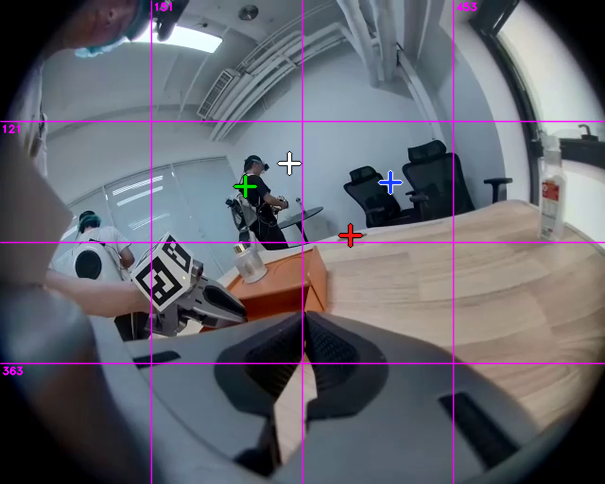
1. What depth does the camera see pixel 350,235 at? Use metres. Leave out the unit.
0.55
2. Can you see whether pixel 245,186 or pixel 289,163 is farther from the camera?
pixel 289,163
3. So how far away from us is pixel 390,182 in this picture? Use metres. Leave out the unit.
1.56
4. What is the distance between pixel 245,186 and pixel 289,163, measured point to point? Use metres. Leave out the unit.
1.13
